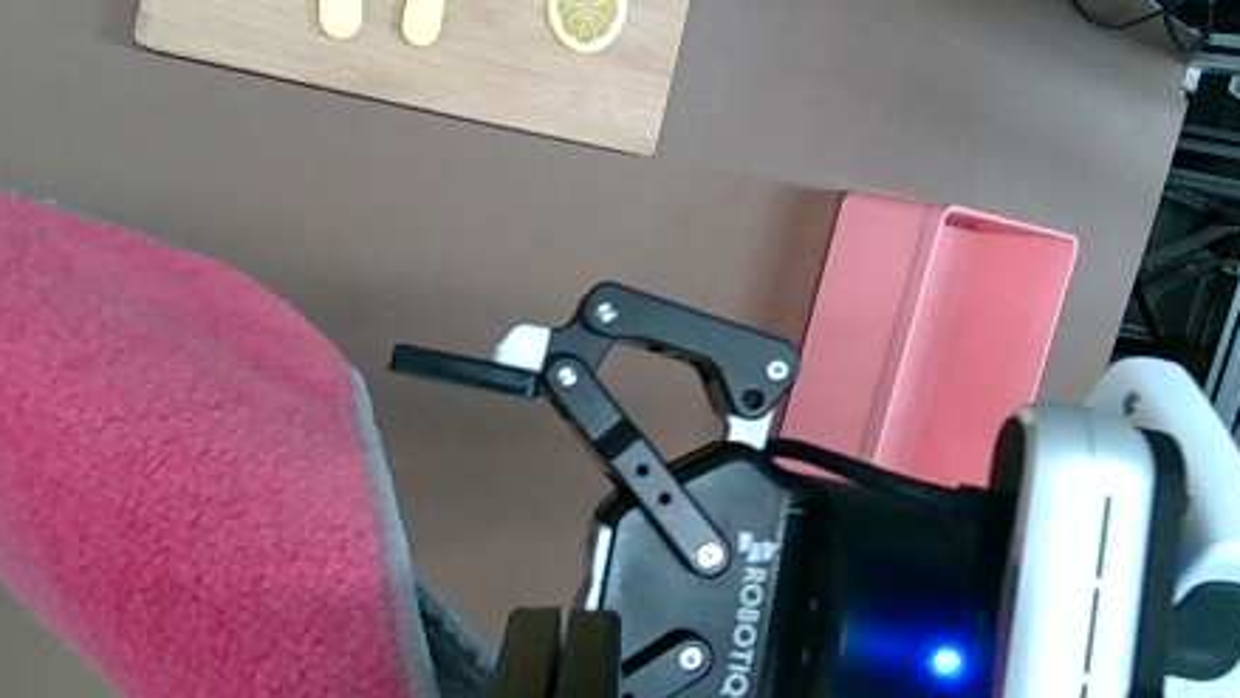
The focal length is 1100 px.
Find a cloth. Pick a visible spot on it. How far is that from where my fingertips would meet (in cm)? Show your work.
Where the fingertips would meet: pixel (561, 675), depth: about 16.4 cm
Cloth: pixel (114, 476), depth: about 20.3 cm
Ahead = object depth - fingertip depth = 20.3 - 16.4 = 3.9 cm
Right of the fingertips: about -8.6 cm
Down from the fingertips: about -2.2 cm
Total distance = sqrt(ahead^2 + right^2 + down^2) = sqrt(3.9^2 + (-8.6)^2 + (-2.2)^2) = 9.7 cm
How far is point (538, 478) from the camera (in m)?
0.78
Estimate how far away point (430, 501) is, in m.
0.72
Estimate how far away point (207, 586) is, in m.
0.19
